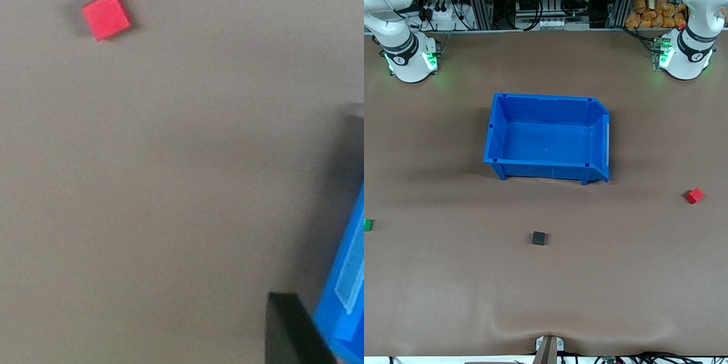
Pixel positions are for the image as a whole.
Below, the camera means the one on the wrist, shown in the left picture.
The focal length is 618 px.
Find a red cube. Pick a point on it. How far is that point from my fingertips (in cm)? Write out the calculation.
Where the fingertips would meet: at (86, 332), depth ≈ 16.4 cm
Red cube: at (107, 15), depth ≈ 58.4 cm
Ahead = object depth - fingertip depth = 58.4 - 16.4 = 42.0 cm
Right of the fingertips ≈ -0.7 cm
Down from the fingertips ≈ -14.2 cm
Total distance = sqrt(ahead^2 + right^2 + down^2) = sqrt(42.0^2 + (-0.7)^2 + (-14.2)^2) = 44.3 cm
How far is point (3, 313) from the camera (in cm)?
69.0
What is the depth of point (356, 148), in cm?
62.9
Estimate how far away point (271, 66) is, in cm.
61.3
